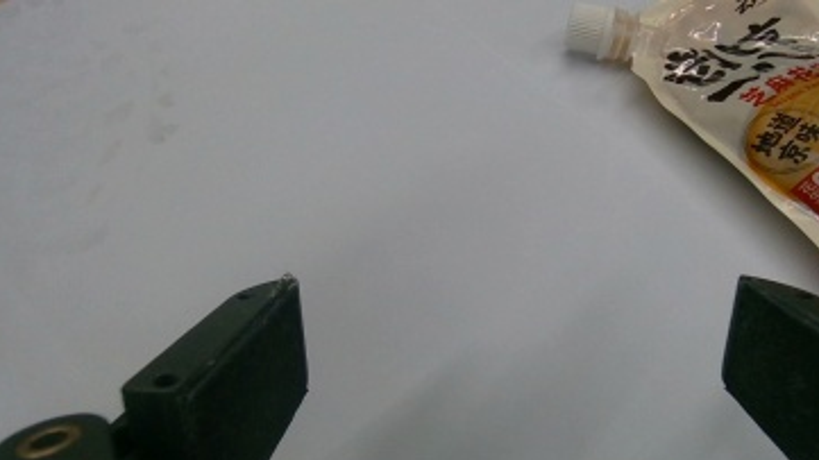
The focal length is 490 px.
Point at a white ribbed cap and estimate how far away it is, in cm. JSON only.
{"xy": [588, 39], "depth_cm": 19.8}
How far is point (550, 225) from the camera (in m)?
0.163
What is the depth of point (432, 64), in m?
0.215
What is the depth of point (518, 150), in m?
0.183
